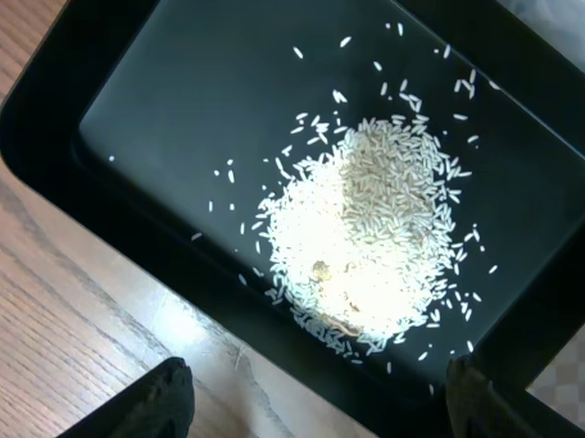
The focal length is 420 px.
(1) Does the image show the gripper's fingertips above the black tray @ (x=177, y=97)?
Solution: No.
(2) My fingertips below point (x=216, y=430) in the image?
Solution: No.
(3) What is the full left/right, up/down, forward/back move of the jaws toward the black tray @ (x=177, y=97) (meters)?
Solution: The black tray @ (x=177, y=97) is 0.073 m to the left, 0.039 m up and 0.156 m forward.
